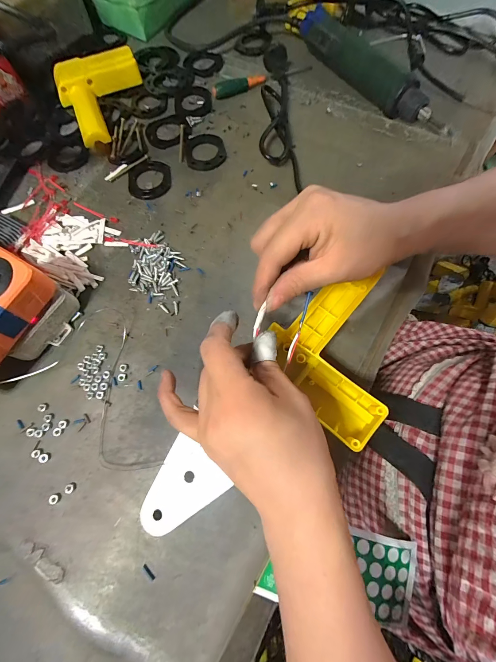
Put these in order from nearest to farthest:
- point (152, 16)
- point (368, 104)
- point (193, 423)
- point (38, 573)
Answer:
point (193, 423) → point (38, 573) → point (368, 104) → point (152, 16)

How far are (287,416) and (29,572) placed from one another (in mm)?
242

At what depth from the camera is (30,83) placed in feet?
1.304

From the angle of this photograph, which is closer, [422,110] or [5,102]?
[422,110]

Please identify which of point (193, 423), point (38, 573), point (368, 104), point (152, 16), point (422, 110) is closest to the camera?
point (193, 423)

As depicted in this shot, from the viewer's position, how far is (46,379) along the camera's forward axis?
26.7 cm

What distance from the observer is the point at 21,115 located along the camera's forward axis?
15.31 inches

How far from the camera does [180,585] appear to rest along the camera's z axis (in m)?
0.212

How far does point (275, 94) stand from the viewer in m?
0.384

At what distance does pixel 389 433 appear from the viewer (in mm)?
269

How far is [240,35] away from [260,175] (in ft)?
0.874

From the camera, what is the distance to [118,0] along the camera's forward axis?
415 mm

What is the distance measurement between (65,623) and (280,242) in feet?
1.005

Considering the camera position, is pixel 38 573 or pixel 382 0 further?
pixel 382 0

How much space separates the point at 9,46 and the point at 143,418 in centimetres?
52.6

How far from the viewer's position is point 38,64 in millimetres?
400

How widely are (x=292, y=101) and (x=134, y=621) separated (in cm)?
57.2

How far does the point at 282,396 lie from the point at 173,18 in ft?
2.035

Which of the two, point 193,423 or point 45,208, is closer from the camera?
point 193,423

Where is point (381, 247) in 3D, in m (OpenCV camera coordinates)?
(0.084, -0.053, 0.177)

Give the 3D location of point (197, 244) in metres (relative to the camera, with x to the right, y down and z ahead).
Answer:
(-0.056, -0.096, 0.312)

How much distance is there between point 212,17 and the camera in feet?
1.548

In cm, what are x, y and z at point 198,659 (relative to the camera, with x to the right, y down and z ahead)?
(-3.5, 22.8, 19.5)
